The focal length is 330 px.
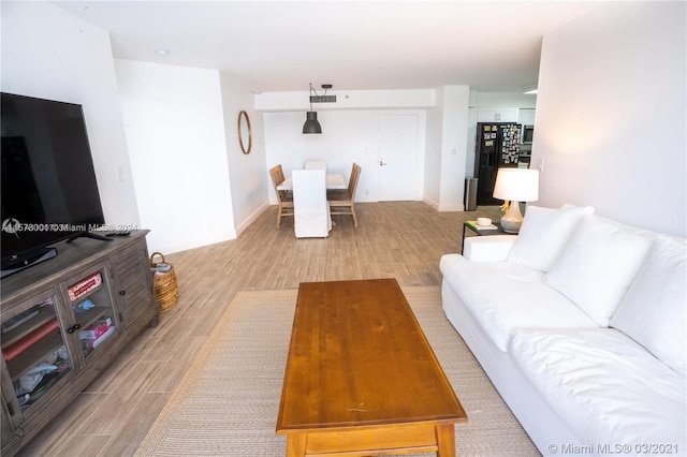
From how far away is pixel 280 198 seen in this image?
526 cm

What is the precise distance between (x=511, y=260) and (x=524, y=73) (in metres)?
3.67

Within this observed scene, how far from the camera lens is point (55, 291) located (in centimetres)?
164

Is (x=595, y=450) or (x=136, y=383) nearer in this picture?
(x=595, y=450)

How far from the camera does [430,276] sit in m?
3.45

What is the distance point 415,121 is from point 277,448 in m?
6.79

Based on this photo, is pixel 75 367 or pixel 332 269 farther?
pixel 332 269

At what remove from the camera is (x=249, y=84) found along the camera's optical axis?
214 inches

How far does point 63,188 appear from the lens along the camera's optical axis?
1.94m

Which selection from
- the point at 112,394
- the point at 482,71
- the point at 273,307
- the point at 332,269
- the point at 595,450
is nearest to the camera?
the point at 595,450

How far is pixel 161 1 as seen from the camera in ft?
7.28

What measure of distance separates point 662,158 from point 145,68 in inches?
189

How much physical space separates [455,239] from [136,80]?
4.44 m

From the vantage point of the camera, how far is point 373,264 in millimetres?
3793

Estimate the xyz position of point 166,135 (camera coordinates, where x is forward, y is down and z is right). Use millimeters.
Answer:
(4105, -1152, -2191)

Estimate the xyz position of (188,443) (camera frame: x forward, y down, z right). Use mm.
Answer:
(1567, 1020, -735)

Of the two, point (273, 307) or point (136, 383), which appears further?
point (273, 307)

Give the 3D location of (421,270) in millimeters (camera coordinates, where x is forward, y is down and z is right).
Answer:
(3588, 460, 844)

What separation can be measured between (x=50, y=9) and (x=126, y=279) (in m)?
1.86

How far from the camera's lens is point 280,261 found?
3.99 metres

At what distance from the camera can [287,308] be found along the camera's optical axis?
9.29 feet

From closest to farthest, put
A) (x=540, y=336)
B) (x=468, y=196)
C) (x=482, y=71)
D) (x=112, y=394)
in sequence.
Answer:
(x=540, y=336), (x=112, y=394), (x=482, y=71), (x=468, y=196)

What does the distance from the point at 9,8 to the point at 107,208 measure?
52.9 inches
